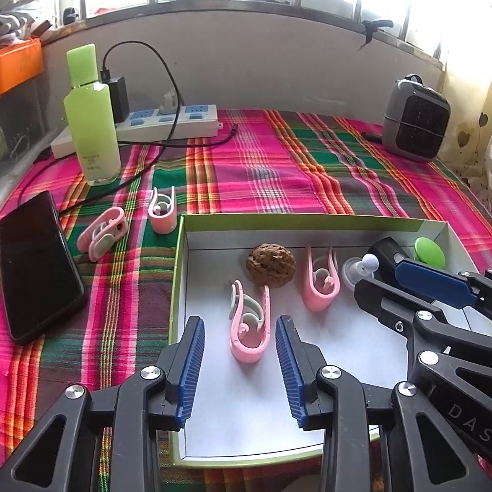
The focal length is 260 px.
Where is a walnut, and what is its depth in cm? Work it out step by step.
Position in the image: (272, 264)
Opposite edges: (245, 264), (295, 266)
Span in pixels = sqrt((295 - 245)**2 + (266 - 264)**2) = 50 px
Real span ~ 3.1 cm
Depth = focal length * real span / span in pixels = 260 * 3.1 / 50 = 16.1 cm
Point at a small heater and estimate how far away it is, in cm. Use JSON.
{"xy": [415, 120], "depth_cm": 28.6}
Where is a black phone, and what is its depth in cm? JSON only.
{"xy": [36, 262], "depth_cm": 16.4}
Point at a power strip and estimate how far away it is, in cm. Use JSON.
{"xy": [168, 119], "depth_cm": 30.8}
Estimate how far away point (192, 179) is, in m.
0.247
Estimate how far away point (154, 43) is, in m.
0.338
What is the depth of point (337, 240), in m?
0.193
